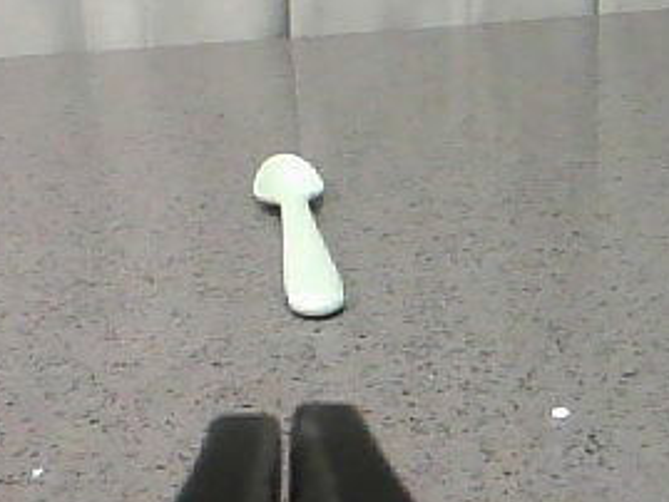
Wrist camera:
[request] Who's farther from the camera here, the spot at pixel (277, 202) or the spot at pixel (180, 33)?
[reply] the spot at pixel (180, 33)
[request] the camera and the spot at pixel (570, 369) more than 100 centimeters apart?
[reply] nope
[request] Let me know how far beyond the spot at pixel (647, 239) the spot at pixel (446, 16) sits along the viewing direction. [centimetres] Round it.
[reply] 41 centimeters
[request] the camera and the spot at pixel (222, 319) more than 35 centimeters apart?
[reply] yep
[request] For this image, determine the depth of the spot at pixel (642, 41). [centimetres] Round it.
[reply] 84 centimeters
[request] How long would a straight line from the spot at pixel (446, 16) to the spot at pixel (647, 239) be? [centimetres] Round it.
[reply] 45 centimeters
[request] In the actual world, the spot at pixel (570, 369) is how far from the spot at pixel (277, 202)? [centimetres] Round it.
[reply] 18 centimeters
